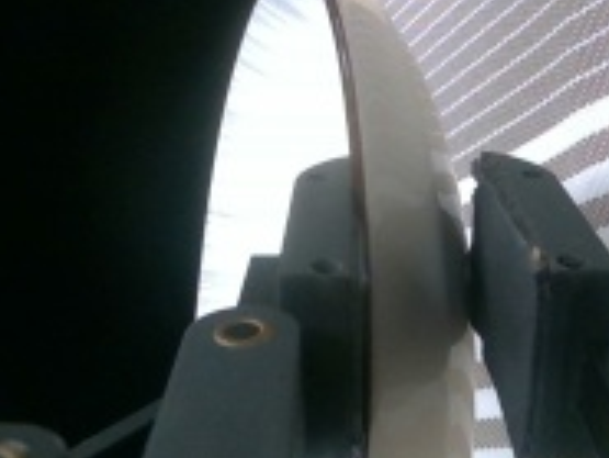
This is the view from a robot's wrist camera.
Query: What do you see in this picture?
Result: I see a pale, curved, plate-like object standing on edge between the dark jaws of my gripper, with a striped white and greyish surface behind it on the right and deep black on the left.
Query: Depth of the plate at pixel (383,176) from the viewer?
Result: 9.0cm
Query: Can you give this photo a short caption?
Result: A pale, round-edged object held on edge between dark gripper fingers.
